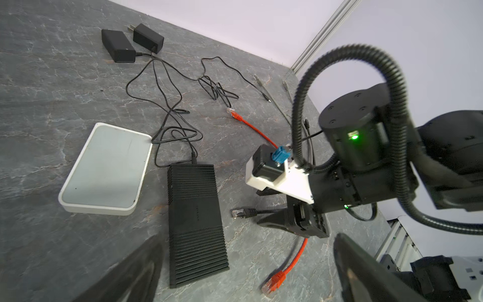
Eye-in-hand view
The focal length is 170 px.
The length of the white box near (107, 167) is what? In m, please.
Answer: approx. 0.105m
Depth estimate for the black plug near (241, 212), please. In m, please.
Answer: approx. 0.284m
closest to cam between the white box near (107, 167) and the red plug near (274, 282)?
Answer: the white box
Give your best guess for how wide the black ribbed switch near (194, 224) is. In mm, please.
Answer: approx. 69mm
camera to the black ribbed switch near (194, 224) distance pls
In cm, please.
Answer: approx. 22.2cm
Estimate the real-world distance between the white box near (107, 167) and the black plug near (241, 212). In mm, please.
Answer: approx. 196mm
